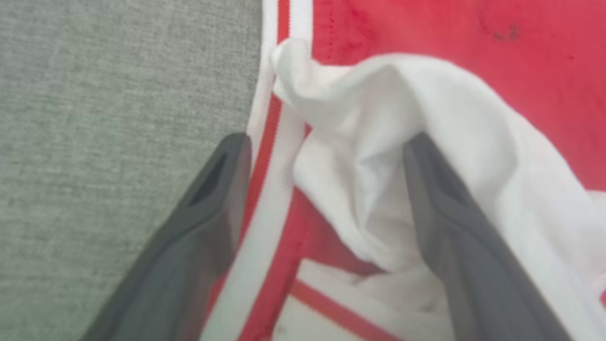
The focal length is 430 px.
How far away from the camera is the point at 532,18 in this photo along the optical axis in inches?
6.18

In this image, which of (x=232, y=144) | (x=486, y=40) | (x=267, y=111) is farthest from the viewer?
(x=486, y=40)

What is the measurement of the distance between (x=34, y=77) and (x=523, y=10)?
16.6 cm

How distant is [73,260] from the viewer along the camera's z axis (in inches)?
3.98

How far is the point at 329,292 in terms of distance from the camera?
0.107 metres

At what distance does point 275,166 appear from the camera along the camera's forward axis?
11.5 centimetres

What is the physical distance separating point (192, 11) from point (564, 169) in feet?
0.380

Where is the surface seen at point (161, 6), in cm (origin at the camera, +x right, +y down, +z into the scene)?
(-4.3, -5.0, 12.9)

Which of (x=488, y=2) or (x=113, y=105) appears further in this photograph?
(x=488, y=2)

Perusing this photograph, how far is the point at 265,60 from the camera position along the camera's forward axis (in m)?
0.125

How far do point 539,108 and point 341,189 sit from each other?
0.282ft

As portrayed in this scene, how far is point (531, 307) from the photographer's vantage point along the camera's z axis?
0.064m

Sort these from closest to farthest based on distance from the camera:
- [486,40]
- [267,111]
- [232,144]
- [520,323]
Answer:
[520,323] < [232,144] < [267,111] < [486,40]

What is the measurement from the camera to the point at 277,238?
11.0 centimetres

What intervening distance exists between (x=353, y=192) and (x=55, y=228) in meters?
0.067

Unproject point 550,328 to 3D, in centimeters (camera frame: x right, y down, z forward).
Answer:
(3.5, 2.2, 6.1)

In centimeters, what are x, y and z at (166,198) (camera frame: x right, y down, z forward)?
(-3.3, 0.6, 11.0)

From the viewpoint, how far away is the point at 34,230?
0.101m

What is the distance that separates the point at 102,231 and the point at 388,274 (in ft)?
0.221

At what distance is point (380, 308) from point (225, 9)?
0.323 ft

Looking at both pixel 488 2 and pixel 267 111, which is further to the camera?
pixel 488 2

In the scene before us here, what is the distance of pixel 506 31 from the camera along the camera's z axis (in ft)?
0.502

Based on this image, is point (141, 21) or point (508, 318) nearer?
point (508, 318)
